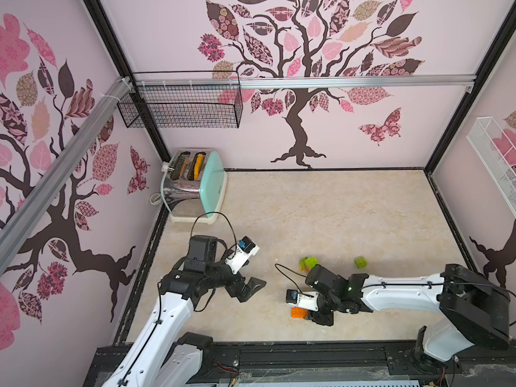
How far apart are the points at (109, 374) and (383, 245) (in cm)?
93.6
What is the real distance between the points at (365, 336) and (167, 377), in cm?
54.3
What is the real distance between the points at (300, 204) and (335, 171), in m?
0.24
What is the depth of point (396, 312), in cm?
84.0
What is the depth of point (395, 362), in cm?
74.6
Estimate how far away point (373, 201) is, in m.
1.13
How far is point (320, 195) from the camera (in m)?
1.15
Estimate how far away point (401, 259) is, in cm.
96.3
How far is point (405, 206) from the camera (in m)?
1.12
